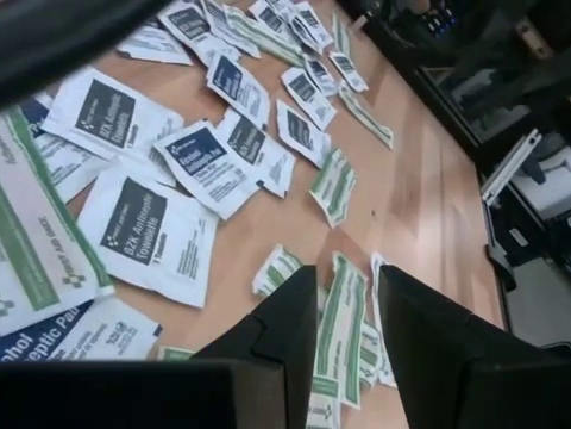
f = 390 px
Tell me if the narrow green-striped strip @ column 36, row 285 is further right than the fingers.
nope
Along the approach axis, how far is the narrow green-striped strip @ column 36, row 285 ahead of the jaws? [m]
roughly 0.009 m
